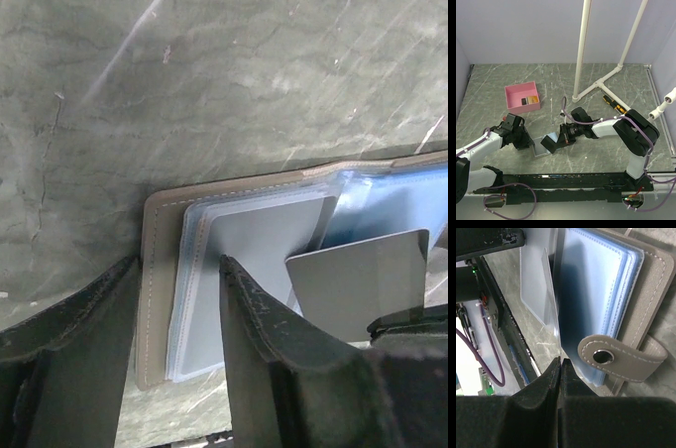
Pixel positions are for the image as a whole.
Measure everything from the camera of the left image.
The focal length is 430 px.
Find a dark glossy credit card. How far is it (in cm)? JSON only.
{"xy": [359, 280], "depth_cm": 18.3}
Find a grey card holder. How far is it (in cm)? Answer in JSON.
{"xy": [157, 260], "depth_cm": 15.0}
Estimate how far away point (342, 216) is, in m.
0.170
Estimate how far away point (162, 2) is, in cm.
10.4
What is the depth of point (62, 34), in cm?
9.9
